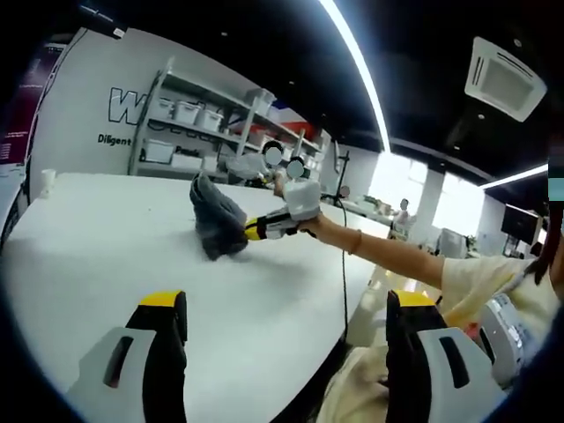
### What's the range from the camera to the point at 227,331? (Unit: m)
It's 0.201 meters away.

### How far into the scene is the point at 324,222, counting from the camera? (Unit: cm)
Its depth is about 38.8 centimeters.

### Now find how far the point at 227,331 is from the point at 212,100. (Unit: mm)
approx 2995 millimeters

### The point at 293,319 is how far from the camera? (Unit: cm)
Its depth is about 26.2 centimeters.

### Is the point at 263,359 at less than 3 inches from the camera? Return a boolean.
False

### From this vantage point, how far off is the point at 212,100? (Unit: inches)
Approximately 91.6 inches.

